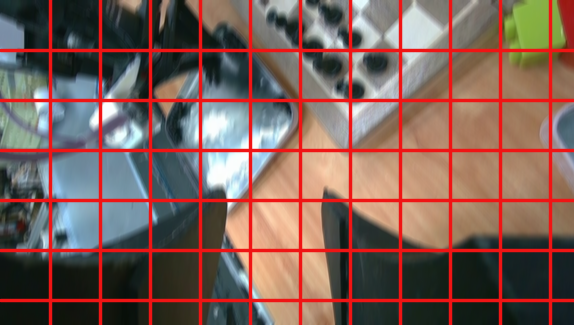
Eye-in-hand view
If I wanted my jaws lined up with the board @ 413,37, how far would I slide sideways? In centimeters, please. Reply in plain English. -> Roughly 10.1 cm right.
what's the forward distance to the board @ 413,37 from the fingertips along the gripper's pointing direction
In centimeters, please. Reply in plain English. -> That'd be 12.5 cm.
